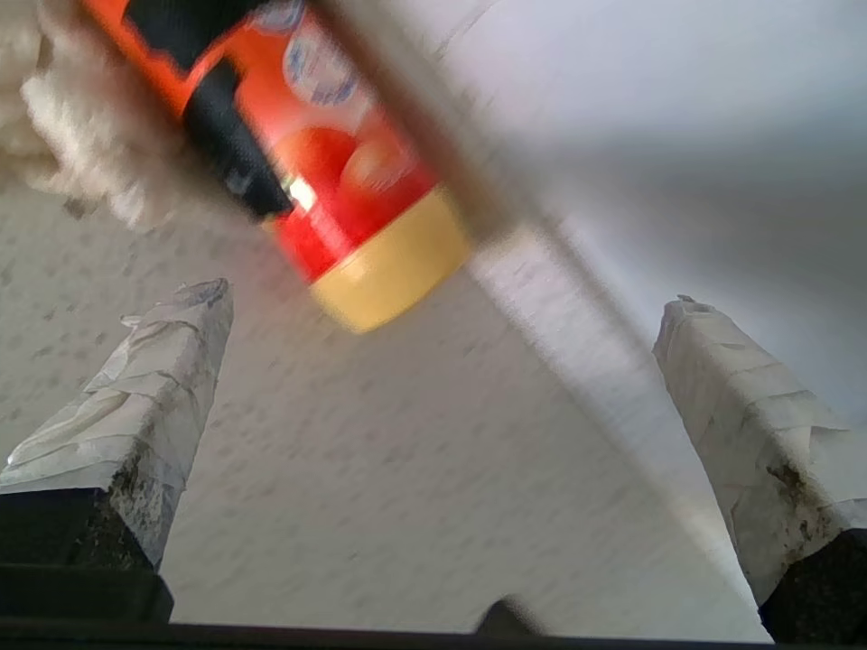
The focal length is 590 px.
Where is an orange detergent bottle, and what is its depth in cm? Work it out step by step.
Location: (248, 69)
Endpoints: (220, 175), (355, 69)
Size in the image = √((355 - 220)² + (175 - 69)²) = 172 px
True size ≈ 5.3 cm
Distance from the camera = focal length × true size / size in the image = 590 × 5.3 / 172 = 18.2 cm
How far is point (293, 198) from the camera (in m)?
0.177
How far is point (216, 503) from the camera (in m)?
0.169
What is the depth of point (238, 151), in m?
0.174
